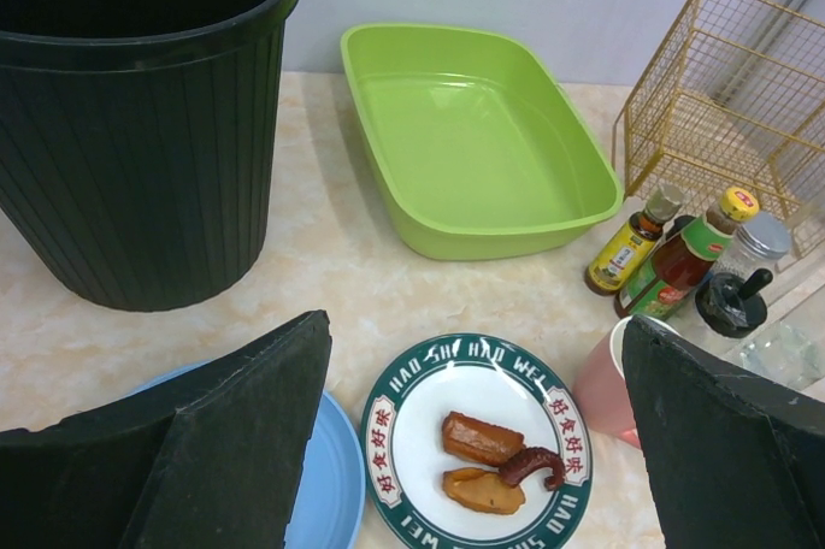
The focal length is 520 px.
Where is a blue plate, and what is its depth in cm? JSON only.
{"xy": [325, 519], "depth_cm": 37.4}
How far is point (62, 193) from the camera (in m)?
0.313
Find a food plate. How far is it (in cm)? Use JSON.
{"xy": [471, 375], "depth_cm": 48.2}
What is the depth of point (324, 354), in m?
0.146
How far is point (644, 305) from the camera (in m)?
0.549
